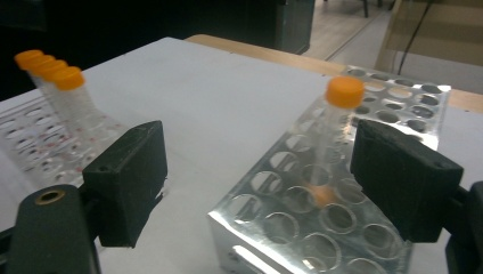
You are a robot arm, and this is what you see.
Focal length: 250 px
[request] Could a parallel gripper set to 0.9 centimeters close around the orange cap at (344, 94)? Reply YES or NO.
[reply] NO
